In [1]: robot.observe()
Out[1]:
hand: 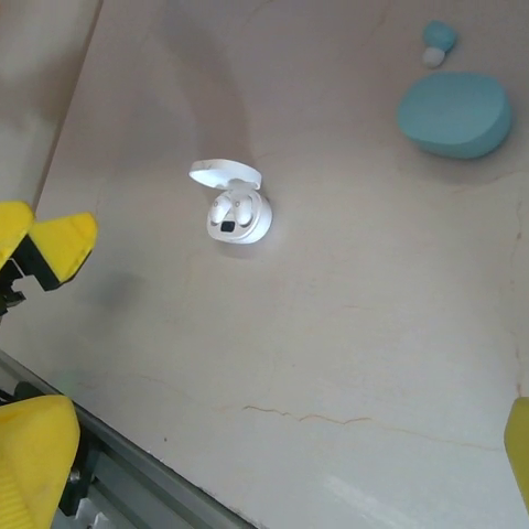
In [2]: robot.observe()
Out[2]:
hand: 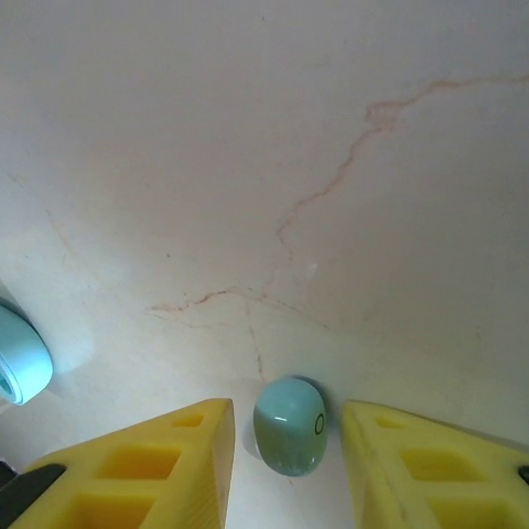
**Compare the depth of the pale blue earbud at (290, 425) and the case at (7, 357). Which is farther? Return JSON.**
{"value": "case"}

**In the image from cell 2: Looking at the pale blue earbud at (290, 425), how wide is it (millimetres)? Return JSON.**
{"value_mm": 15}

